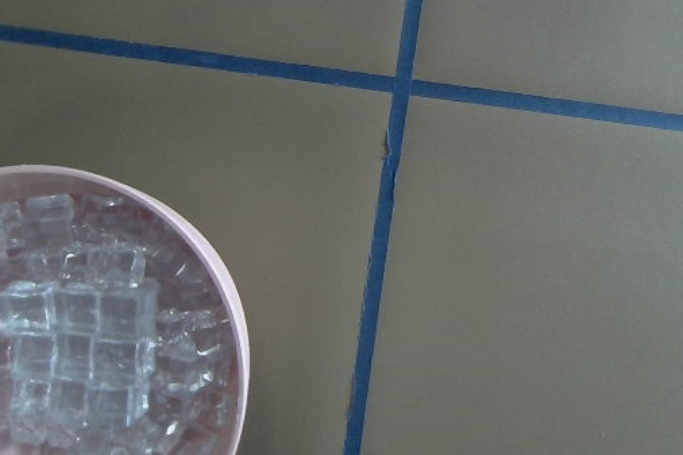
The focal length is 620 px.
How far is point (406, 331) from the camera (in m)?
0.387
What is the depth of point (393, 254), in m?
0.388
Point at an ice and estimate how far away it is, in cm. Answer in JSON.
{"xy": [26, 308], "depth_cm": 32.5}
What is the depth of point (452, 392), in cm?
38.5
